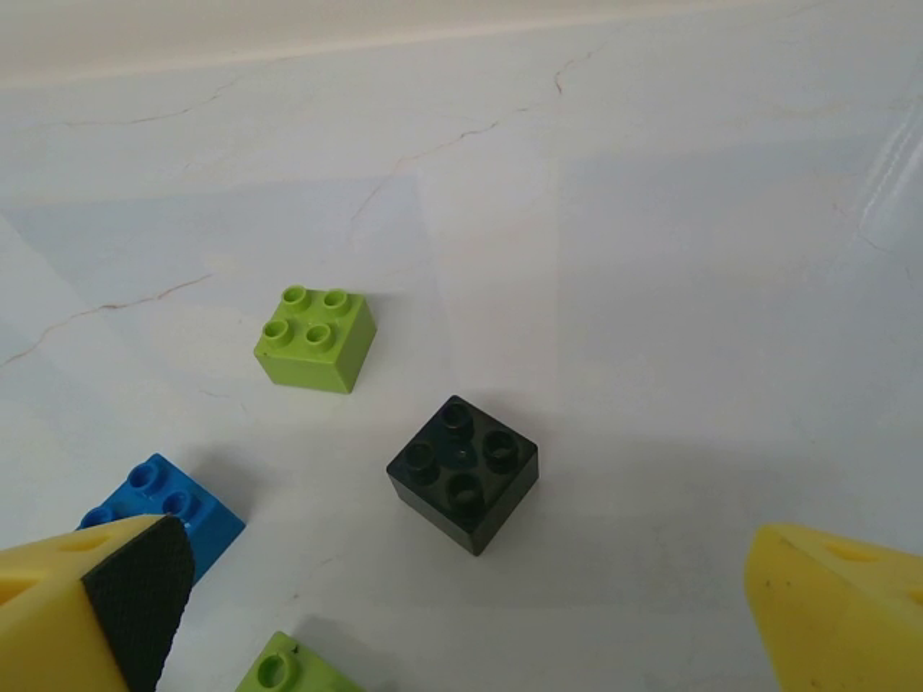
1. Can you measure the long lime green brick at (319, 335) to the blue brick at (155, 489) in mm? Format: JSON
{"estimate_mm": 69}
2. In this image, is the long lime green brick at (319, 335) narrower than 60 millimetres? Format: JSON
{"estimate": true}
